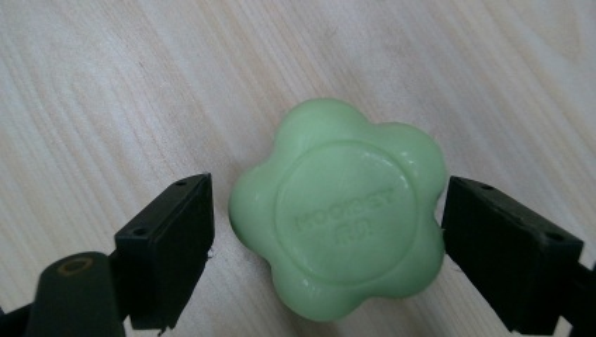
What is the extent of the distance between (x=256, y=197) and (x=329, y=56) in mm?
63

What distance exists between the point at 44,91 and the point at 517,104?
0.594 feet

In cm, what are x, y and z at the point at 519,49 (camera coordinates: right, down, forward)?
(8.5, -4.5, 11.6)

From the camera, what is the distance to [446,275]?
11.9 centimetres

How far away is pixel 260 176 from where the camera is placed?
0.088 meters

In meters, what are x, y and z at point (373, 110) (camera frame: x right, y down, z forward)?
(0.029, -0.022, 0.116)

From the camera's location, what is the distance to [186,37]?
11.5 cm

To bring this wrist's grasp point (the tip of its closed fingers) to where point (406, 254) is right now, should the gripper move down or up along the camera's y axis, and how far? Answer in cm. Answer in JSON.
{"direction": "down", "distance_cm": 1.7}

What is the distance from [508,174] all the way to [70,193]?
169 millimetres

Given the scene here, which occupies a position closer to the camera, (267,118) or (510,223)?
(510,223)

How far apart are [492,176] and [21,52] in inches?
7.31

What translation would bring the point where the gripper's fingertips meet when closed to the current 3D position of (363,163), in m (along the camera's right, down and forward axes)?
(0.009, -0.008, -0.030)

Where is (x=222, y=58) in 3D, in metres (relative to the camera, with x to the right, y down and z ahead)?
(-0.028, -0.042, 0.115)

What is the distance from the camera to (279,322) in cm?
11.9

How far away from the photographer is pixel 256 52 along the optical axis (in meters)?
0.115

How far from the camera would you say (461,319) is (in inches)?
4.69

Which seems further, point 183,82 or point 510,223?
point 183,82

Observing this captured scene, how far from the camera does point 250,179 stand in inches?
3.48

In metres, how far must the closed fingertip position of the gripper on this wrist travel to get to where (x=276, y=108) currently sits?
0.034

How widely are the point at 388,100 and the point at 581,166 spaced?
0.079 m

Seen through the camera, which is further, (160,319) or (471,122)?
(471,122)

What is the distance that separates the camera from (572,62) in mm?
116

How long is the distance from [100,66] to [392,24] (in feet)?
0.368

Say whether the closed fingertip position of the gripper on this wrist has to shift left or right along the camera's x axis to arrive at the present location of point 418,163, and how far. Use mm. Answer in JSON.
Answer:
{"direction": "right", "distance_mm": 25}

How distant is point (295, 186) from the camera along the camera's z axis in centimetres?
8.4
